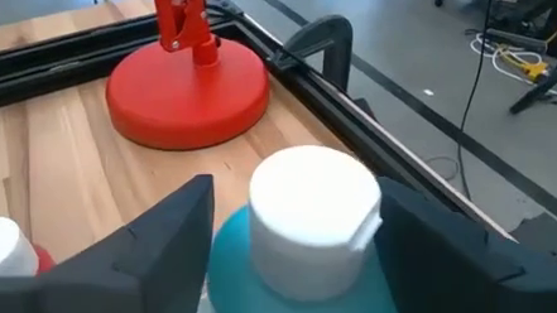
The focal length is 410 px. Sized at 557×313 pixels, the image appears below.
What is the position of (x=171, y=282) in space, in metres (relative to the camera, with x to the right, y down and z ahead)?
(-0.019, 0.022, 0.072)

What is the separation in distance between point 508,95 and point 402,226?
199.8 cm

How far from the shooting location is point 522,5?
2.143m

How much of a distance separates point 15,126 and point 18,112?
2.1 cm

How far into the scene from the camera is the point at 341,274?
3.34 inches

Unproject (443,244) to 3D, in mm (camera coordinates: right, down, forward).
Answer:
(29, 15, 73)

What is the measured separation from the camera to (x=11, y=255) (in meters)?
0.151

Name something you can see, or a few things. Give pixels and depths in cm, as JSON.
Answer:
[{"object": "white cap", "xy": [313, 220], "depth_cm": 8.1}]

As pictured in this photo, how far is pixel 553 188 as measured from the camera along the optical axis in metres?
1.436

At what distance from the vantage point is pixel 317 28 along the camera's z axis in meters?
0.389

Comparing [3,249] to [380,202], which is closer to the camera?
[380,202]

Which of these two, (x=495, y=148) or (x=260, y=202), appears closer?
(x=260, y=202)

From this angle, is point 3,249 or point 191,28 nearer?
point 3,249

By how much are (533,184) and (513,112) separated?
404 millimetres

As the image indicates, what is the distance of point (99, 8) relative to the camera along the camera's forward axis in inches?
20.43

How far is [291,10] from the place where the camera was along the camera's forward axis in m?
2.424

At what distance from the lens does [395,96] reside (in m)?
1.807

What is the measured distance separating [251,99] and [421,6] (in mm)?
2441
